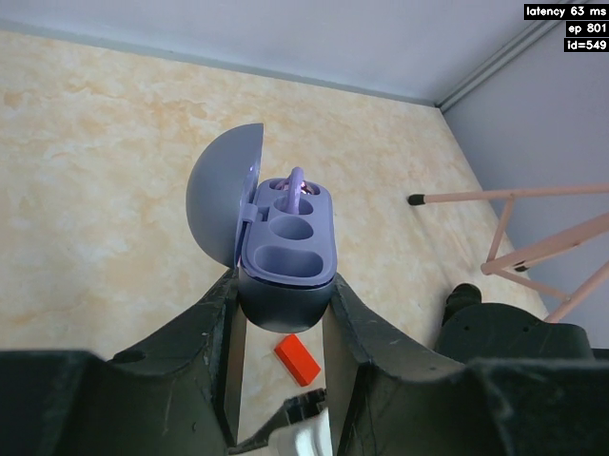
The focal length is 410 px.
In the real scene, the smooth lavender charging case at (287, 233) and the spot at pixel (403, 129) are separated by 750 mm, point to point.
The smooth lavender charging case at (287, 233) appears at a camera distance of 128 mm.
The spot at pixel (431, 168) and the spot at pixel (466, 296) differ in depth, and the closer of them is the spot at pixel (466, 296).
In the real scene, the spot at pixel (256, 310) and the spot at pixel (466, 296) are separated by 571 mm, point to point.
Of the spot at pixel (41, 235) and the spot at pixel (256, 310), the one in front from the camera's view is the spot at pixel (256, 310).
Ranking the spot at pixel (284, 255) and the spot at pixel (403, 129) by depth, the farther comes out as the spot at pixel (403, 129).
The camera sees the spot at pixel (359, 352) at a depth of 78 mm.
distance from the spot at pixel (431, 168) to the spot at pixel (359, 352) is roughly 788 mm
